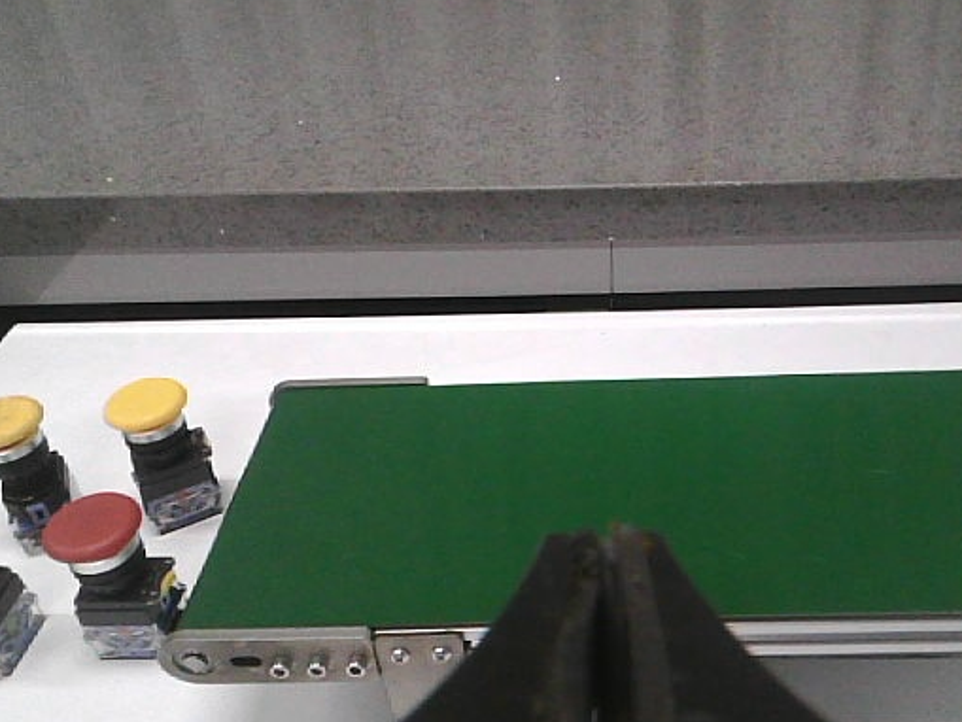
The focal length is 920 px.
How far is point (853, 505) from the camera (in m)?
0.395
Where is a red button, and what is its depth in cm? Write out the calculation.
Position in the image: (95, 526)
Opposite edges: (46, 527), (138, 527)
Size in pixels = 138 - 46 = 92 px
True size ≈ 3.7 cm
Depth = focal length * true size / size in pixels = 920 * 3.7 / 92 = 37.0 cm
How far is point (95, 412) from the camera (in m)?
0.567
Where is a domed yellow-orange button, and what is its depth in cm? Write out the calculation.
Position in the image: (146, 405)
Opposite edges: (106, 405), (184, 405)
Size in pixels = 184 - 106 = 78 px
True size ≈ 3.6 cm
Depth = focal length * true size / size in pixels = 920 * 3.6 / 78 = 42.5 cm
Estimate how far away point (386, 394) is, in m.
0.464
